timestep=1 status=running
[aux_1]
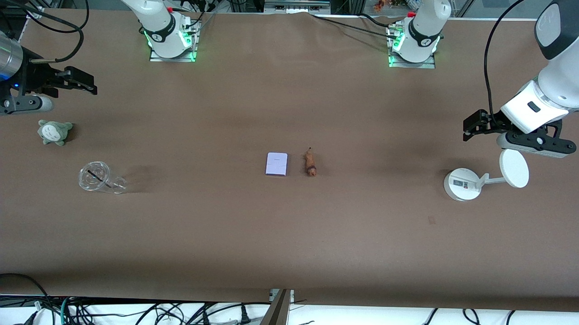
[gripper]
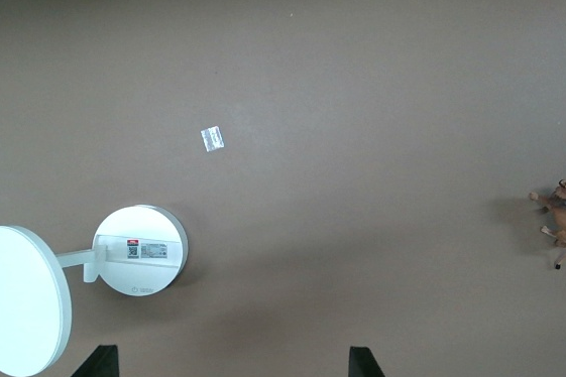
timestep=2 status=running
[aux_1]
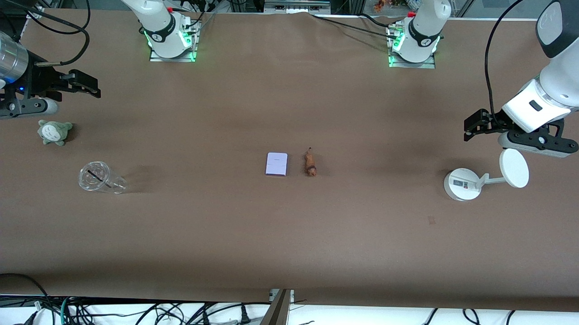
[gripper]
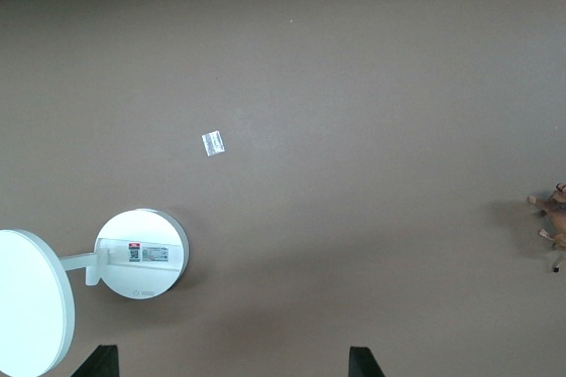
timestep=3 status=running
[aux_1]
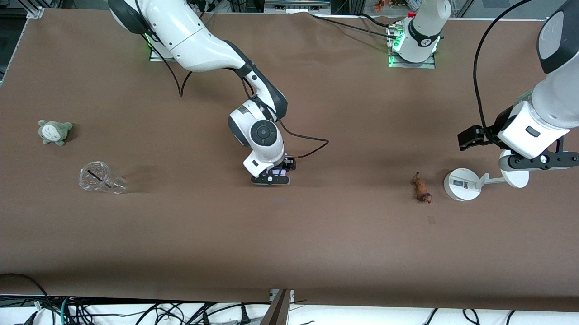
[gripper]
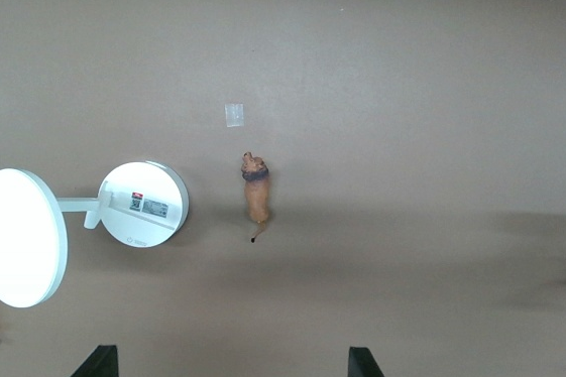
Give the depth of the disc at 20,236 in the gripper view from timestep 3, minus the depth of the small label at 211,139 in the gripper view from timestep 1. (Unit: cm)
-19.9 cm.
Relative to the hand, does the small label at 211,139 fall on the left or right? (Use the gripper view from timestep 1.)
Left.
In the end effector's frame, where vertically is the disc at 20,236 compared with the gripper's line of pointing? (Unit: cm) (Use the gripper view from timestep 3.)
Up: 2.4 cm.
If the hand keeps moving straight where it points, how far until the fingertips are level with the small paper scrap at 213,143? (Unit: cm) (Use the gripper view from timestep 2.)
38.2 cm.
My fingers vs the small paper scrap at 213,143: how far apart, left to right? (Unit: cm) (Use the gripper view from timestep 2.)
Left: 5.3 cm.
